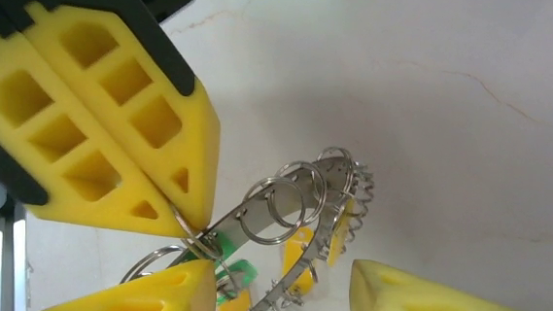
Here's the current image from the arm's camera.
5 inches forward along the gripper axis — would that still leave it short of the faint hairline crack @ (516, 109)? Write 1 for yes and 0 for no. 1
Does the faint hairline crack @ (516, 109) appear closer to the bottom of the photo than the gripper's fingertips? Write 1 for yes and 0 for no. 0
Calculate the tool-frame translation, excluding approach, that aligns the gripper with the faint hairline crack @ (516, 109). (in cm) 20.1 right, 4.8 down
